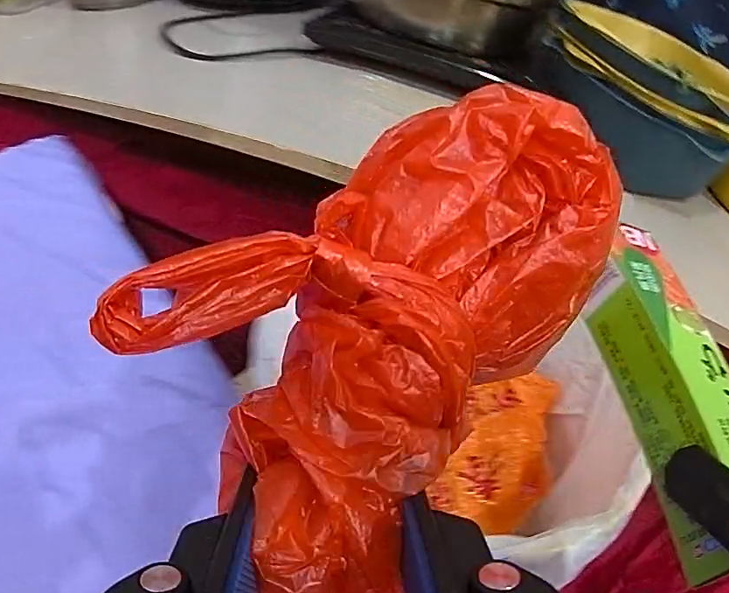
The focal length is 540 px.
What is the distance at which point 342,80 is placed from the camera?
542 millimetres

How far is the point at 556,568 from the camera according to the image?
230 millimetres

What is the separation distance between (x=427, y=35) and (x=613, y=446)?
453 mm

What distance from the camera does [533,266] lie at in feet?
0.405

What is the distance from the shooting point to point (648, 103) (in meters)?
0.406

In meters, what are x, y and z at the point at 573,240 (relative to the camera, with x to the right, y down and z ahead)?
(0.052, -0.014, 0.126)

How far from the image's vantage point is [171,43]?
553 mm

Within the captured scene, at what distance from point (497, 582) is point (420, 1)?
57.0 centimetres

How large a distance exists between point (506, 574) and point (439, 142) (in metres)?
0.096

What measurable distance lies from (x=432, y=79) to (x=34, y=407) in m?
0.527

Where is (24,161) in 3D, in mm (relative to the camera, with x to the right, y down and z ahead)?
(-311, -132, 416)

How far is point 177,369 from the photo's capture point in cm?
29.8

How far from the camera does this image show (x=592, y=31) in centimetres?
43.5

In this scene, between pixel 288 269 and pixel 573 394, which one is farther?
pixel 573 394

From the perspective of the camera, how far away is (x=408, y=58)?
0.543 m

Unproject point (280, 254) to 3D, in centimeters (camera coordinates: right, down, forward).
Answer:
(-1.8, -0.9, 11.2)

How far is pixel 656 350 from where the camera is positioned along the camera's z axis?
0.158 m

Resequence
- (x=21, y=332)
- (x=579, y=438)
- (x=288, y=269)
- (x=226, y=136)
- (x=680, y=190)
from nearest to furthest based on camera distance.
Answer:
(x=288, y=269)
(x=21, y=332)
(x=579, y=438)
(x=226, y=136)
(x=680, y=190)

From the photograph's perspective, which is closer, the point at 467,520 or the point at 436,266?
the point at 467,520

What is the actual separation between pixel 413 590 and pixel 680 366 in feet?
0.389

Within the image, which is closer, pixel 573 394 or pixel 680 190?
pixel 573 394

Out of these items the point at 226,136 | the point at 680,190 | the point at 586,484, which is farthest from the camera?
the point at 680,190

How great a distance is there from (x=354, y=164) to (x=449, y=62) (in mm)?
209
